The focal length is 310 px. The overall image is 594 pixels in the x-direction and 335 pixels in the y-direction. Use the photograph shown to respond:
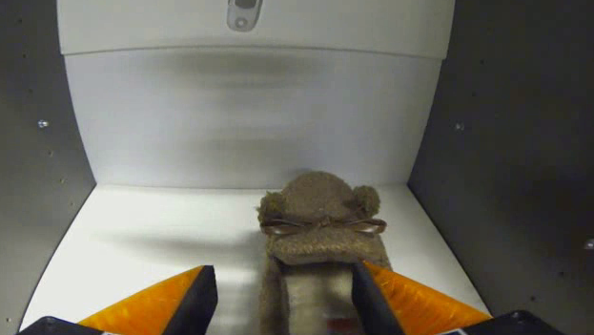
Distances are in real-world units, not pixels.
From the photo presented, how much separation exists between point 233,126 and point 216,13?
0.352 ft

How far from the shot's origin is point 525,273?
0.495 ft

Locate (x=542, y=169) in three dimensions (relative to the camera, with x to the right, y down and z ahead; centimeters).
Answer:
(14.6, 0.6, 14.5)

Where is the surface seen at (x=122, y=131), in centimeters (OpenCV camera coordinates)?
(-15.7, -3.4, 24.9)

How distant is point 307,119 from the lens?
0.262 m

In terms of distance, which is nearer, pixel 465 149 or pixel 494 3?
pixel 494 3

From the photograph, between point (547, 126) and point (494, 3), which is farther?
point (494, 3)

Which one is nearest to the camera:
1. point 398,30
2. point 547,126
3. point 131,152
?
point 547,126

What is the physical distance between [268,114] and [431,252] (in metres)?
0.191

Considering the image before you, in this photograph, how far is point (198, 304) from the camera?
116mm

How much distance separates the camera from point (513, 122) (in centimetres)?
16.8

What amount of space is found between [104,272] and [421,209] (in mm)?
285

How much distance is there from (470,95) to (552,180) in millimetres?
106

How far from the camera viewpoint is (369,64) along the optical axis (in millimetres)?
235

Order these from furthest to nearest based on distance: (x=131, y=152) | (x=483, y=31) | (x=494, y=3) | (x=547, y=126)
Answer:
(x=131, y=152), (x=483, y=31), (x=494, y=3), (x=547, y=126)

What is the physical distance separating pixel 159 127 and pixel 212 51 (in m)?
0.090

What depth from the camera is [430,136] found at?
27.6 cm

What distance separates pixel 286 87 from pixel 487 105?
15.7 centimetres

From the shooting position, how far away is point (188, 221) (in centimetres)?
25.6

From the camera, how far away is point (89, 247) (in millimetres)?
210

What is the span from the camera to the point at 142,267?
20.5 cm

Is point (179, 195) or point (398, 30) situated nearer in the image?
point (398, 30)

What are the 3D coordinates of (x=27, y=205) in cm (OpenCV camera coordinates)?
(-19.8, 3.9, 16.6)
